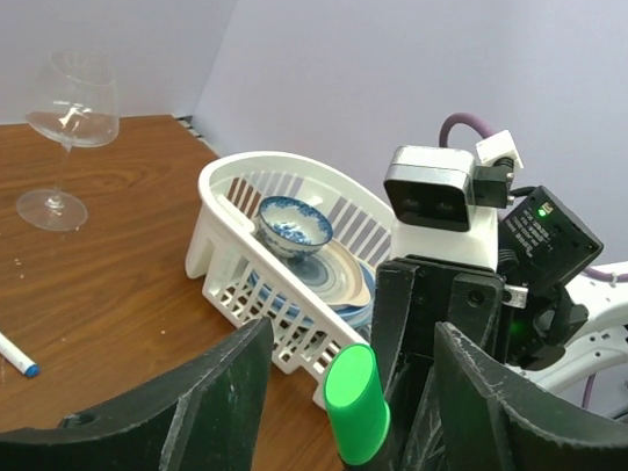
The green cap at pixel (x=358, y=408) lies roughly 2.5 centimeters from the fingertips.
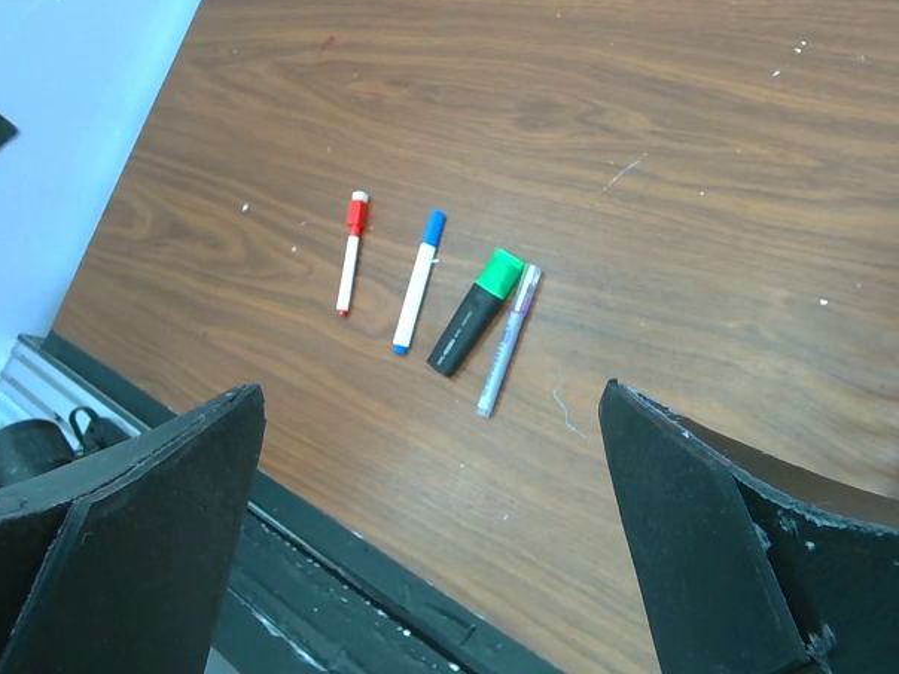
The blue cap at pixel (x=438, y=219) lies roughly 35.5 centimeters from the fingertips.
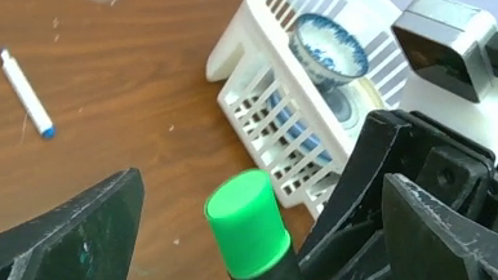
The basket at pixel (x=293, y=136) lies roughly 43.2 centimeters from the fingertips.
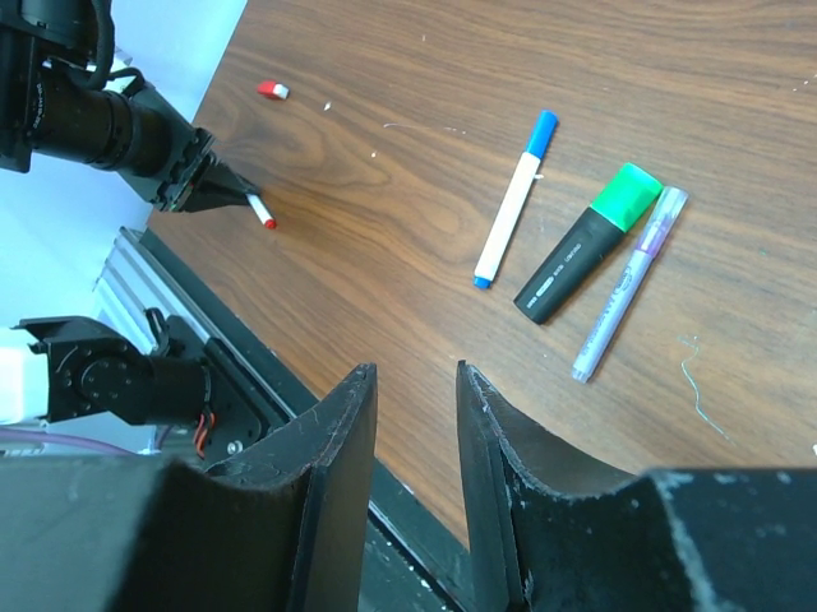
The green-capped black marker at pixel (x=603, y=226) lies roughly 18.6 centimeters from the fingertips.
